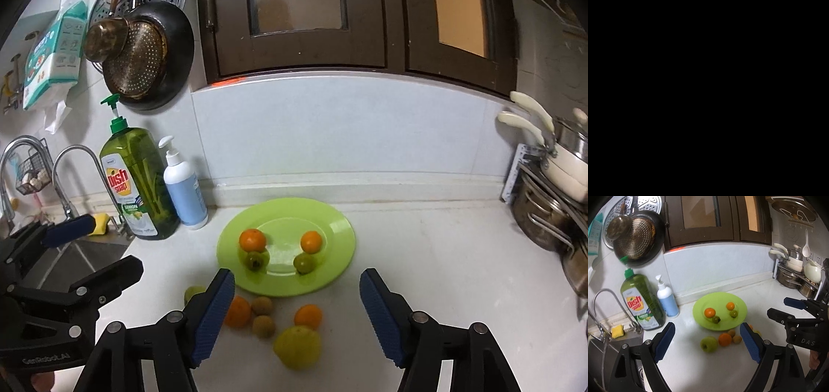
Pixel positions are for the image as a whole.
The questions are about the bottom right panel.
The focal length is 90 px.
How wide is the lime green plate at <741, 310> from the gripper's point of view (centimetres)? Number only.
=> 22.0
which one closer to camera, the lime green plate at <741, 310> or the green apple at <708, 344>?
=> green apple
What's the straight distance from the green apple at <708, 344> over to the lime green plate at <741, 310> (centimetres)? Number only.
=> 19.6
